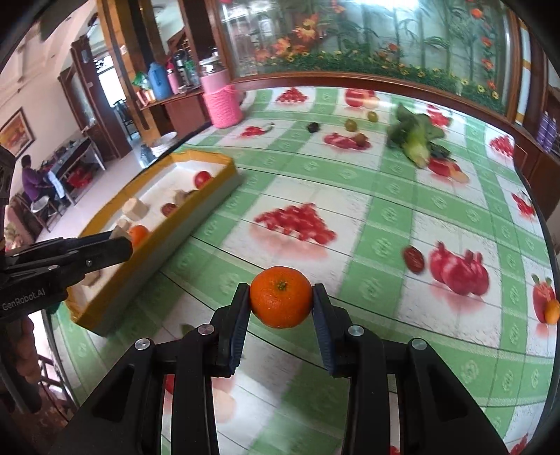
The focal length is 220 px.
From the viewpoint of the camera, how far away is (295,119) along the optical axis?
1.438ft

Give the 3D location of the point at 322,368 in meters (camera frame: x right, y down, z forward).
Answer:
(0.035, 0.104, 0.141)

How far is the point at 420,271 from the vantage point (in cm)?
17.4

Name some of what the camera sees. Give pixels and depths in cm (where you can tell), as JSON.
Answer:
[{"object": "small orange fruit", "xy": [552, 310]}, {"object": "red date", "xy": [414, 259], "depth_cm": 17.1}, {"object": "dark fruit", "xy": [312, 127], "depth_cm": 37.3}, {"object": "tray", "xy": [214, 198], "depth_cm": 26.5}, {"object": "pink jar", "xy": [222, 100], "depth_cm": 41.3}]

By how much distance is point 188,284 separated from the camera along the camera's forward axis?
0.209 meters

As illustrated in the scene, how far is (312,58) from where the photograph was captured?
0.927 metres

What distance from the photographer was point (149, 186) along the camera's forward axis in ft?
1.133

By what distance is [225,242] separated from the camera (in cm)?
23.7

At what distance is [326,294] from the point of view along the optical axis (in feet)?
0.344

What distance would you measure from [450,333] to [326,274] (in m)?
0.137

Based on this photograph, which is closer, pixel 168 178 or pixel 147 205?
pixel 147 205

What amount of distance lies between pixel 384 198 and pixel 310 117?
29.8 centimetres

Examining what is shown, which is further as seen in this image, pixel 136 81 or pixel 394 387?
pixel 136 81

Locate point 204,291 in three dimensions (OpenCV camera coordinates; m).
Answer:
(-0.074, 0.058, 0.201)

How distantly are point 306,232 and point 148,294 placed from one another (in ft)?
0.631

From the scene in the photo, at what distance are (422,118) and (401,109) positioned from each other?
1.61 inches

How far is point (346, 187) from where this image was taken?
0.265 meters

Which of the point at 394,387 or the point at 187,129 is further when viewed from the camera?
the point at 187,129
